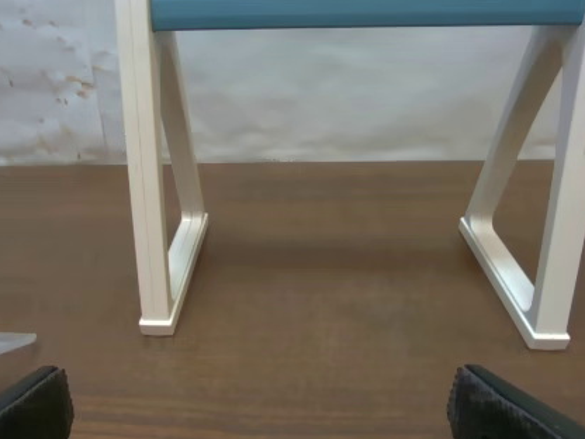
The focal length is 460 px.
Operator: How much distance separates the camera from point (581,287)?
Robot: 0.40 m
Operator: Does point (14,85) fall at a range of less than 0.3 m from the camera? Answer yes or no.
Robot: no
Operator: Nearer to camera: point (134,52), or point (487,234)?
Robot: point (134,52)
